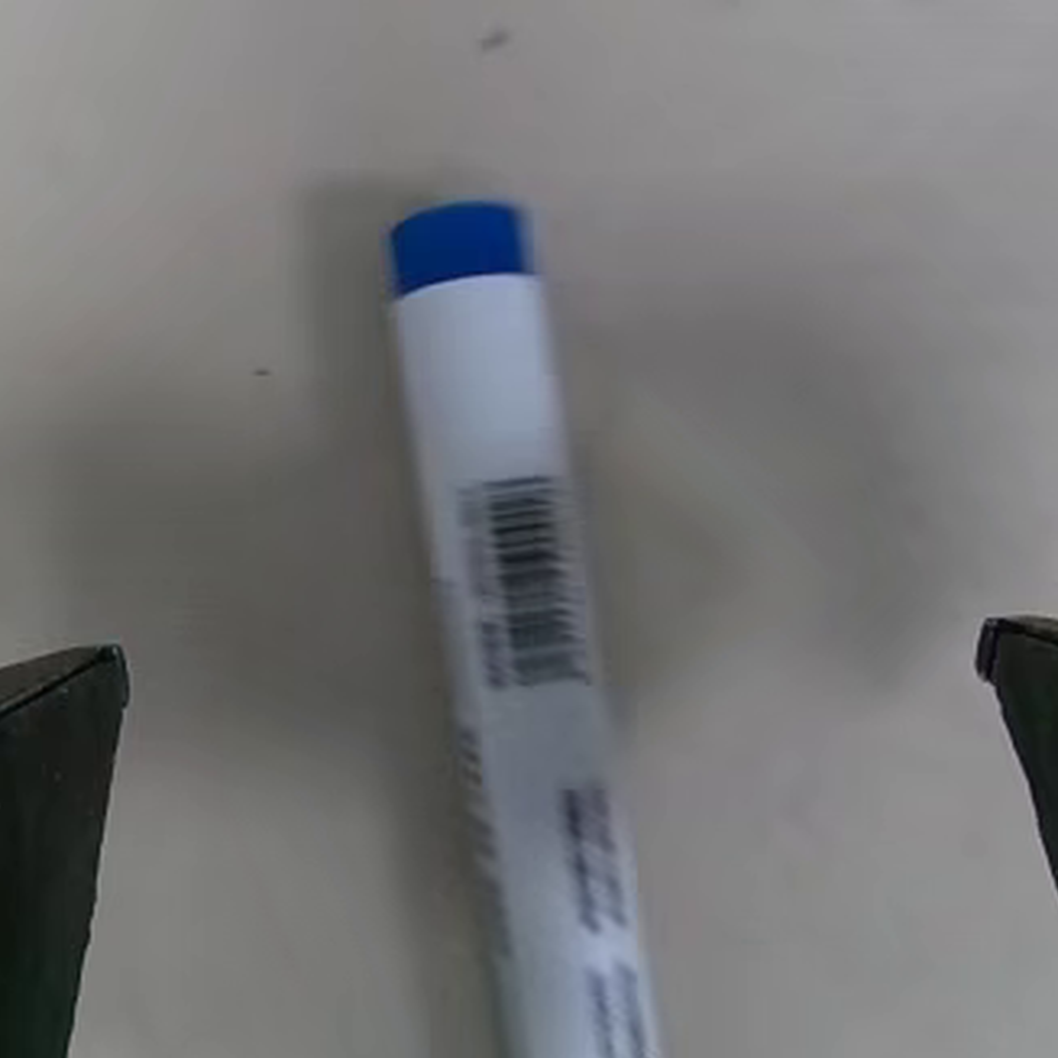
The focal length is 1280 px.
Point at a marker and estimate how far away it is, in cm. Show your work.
Pixel: (529, 726)
Edges: (459, 752), (609, 729)
Apparent size = √((609 − 459)² + (752 − 729)²) = 152 px
Physical size ≈ 1.5 cm
Distance = focal length × physical size ÷ apparent size = 1280 × 1.5 ÷ 152 = 12.6 cm
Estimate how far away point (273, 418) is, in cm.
13.8
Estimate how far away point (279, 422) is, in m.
0.138
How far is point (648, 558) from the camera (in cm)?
13.7
